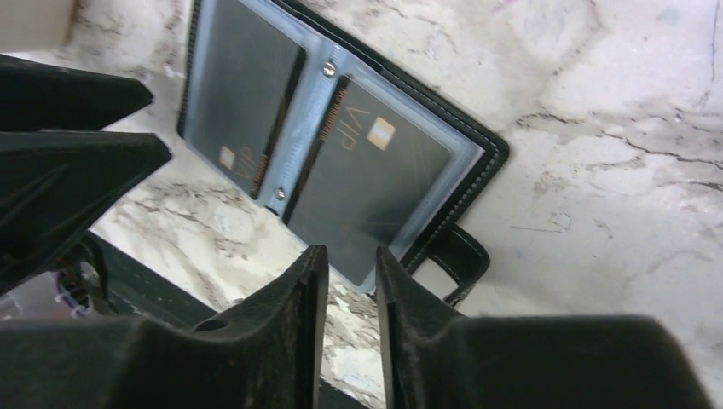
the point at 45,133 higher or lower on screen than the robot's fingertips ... higher
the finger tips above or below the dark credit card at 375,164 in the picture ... below
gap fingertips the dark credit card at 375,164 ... 1.5in
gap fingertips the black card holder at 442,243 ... 1.6in
